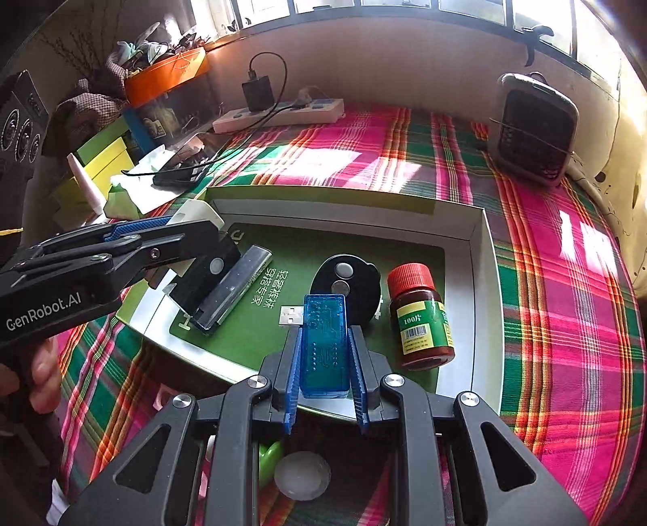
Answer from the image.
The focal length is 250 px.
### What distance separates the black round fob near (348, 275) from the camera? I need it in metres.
0.146 m

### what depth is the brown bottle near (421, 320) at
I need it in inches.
4.5 in

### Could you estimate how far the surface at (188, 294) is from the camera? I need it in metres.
0.159 m

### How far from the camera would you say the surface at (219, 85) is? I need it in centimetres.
47.2 cm

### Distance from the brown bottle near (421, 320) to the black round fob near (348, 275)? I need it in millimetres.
51 mm

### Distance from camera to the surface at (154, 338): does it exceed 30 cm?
No

